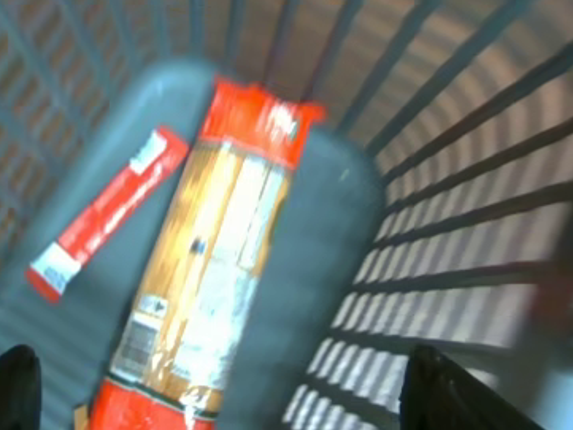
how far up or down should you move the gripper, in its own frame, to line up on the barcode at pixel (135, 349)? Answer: 0.188 meters down
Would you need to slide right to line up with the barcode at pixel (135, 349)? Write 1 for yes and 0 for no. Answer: 0
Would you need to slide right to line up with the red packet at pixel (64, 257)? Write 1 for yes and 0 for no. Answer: 0
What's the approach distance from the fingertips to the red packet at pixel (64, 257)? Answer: 0.255 meters
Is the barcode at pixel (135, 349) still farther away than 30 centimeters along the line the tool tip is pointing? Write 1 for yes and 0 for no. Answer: 0
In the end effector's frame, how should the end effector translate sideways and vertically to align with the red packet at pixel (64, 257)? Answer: 0.112 meters left / 0.145 meters down
